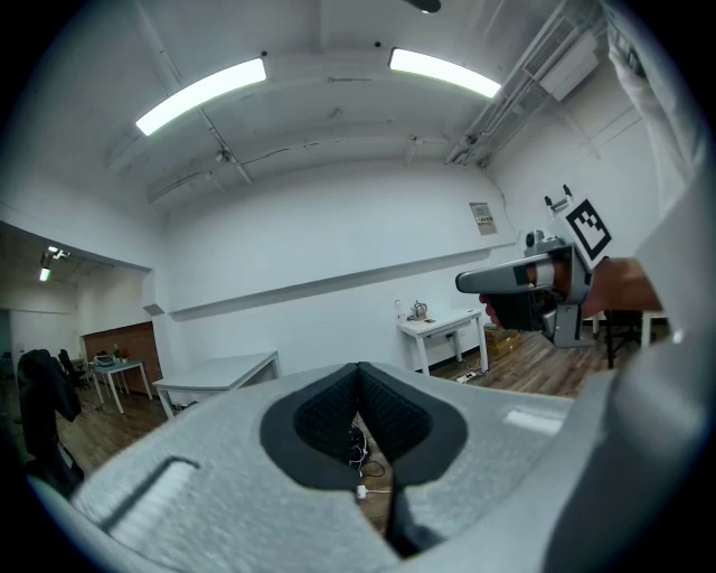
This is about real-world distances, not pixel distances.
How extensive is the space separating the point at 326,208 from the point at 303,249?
1.971 feet

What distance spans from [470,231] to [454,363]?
6.399 feet

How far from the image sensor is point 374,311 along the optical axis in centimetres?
209.7

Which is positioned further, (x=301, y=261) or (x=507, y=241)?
(x=507, y=241)

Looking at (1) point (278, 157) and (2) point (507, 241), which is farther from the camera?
(2) point (507, 241)

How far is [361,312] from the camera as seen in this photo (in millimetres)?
2083

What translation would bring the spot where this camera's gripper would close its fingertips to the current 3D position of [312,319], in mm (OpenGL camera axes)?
(-564, -404, -1912)

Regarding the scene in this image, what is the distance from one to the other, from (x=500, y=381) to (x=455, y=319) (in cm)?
87.0

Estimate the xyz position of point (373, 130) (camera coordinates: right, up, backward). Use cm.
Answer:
(19.7, 193.8, -170.7)

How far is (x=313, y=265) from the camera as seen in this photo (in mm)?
1947

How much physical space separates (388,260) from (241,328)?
6.925ft

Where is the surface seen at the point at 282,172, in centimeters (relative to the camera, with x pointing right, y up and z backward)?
(-107.1, 156.8, -204.3)

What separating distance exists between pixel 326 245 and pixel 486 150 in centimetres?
317.3

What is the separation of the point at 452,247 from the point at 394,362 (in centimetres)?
174.5

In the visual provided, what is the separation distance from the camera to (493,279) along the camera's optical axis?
0.141 metres

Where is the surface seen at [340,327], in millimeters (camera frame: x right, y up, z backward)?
(-210, -555, -2040)

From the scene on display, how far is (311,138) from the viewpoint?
1.673 m

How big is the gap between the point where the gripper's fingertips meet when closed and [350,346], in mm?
2055

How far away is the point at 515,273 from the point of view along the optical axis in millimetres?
133

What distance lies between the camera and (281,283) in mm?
1888

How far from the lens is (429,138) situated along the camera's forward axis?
1.802 meters

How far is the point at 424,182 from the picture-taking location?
7.314 ft

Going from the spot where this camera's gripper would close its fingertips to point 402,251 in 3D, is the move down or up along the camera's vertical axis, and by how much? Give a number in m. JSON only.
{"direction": "up", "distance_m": 0.451}

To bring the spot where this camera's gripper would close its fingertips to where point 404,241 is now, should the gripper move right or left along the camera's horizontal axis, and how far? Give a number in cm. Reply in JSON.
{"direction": "right", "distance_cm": 59.3}
